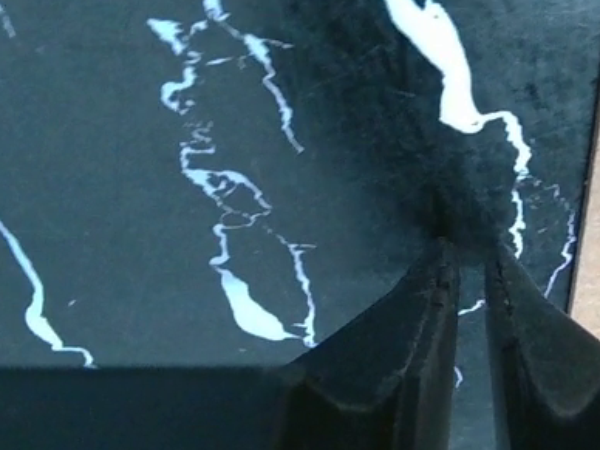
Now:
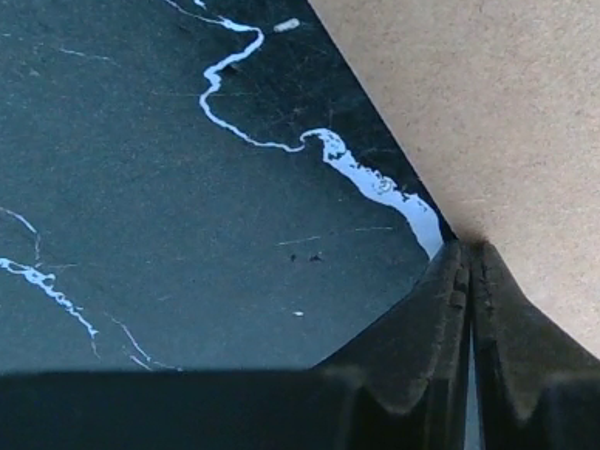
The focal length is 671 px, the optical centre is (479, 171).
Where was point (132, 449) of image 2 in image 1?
on the gripper
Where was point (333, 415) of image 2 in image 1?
on the gripper
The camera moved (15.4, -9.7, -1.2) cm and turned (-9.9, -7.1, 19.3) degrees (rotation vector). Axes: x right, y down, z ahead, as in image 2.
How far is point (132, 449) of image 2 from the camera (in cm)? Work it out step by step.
In image 1: it moves with the camera, so can't triangulate
Depth ≈ 3.1 cm
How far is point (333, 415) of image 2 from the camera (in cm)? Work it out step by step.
In image 1: it moves with the camera, so can't triangulate
Depth ≈ 3.2 cm
